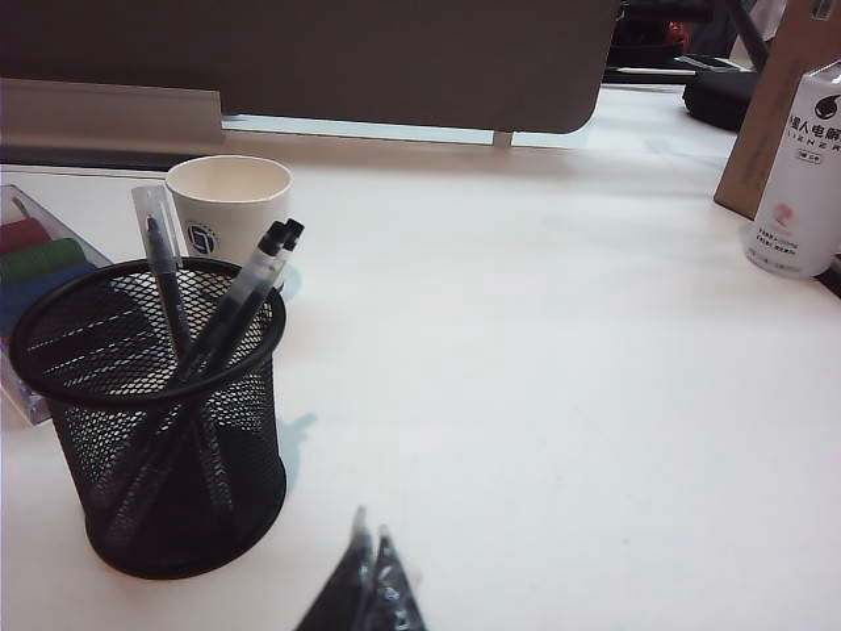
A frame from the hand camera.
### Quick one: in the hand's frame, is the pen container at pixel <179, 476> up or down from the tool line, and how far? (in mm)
You'd move 77 mm down.

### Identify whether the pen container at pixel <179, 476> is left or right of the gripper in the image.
Pretty sure it's left.

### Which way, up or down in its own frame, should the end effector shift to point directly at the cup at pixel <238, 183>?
The gripper should go down.

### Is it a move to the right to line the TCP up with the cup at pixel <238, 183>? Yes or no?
no

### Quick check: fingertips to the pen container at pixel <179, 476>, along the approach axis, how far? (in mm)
Roughly 85 mm.

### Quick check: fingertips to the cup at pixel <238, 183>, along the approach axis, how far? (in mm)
311 mm from the fingertips.

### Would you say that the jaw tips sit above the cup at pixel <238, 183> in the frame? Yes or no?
No.

